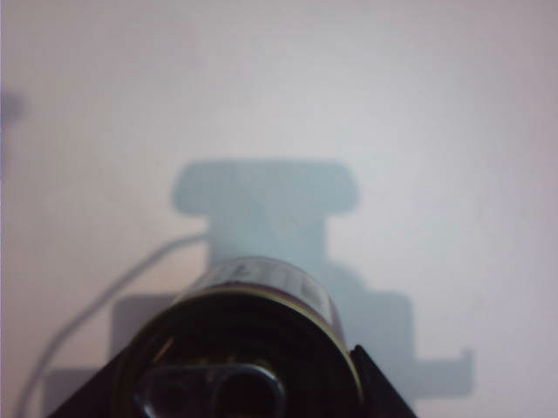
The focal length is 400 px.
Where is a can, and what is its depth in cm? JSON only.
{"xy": [247, 344], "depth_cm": 8.5}
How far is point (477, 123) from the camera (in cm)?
19.9
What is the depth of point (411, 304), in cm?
18.4
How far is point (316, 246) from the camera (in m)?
0.186
